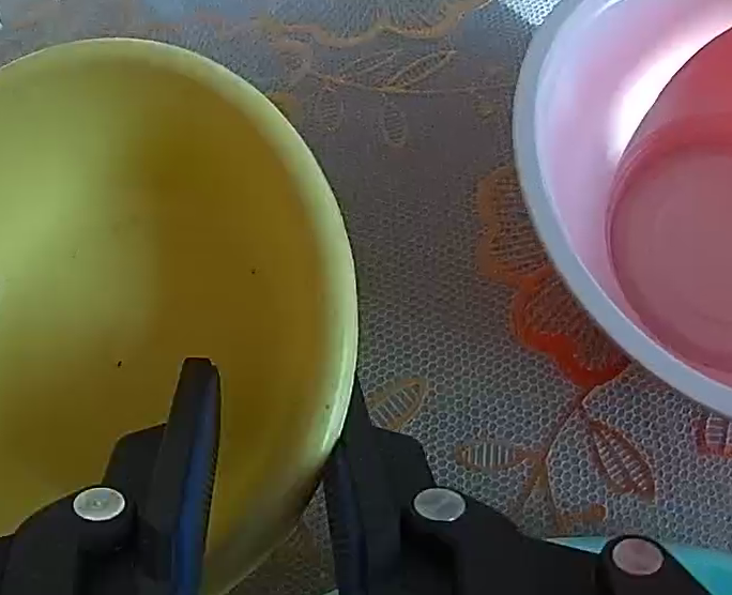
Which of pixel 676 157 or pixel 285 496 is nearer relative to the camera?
pixel 285 496

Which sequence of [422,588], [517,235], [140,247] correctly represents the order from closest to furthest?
1. [422,588]
2. [140,247]
3. [517,235]

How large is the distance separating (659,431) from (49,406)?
14.5 centimetres

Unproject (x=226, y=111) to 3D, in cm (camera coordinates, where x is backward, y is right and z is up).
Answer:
(-11.7, -2.6, 3.4)

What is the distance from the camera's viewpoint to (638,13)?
135 millimetres

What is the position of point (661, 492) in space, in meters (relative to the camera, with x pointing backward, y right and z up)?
(-0.140, 0.070, -0.047)

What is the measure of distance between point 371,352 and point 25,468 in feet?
0.296

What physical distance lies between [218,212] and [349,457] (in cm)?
6.9

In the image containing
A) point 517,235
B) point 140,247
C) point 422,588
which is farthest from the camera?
point 517,235

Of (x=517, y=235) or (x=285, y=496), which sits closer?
(x=285, y=496)

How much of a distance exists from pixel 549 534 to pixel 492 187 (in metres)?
0.093

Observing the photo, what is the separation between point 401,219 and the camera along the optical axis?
18.1 cm

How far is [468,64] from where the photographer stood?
197mm

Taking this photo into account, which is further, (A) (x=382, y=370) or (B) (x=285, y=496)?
(A) (x=382, y=370)

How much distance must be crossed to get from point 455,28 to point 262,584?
176mm

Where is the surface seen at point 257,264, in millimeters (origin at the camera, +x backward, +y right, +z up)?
(-138, -23, 7)

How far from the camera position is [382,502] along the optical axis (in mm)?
88

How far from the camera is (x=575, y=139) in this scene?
5.27 inches

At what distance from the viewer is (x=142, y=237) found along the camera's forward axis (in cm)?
14.7

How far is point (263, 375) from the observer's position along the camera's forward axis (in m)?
0.136

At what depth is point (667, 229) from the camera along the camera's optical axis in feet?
0.528

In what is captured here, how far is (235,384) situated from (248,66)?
12.7 cm

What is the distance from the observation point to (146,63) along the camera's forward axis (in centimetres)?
12.1
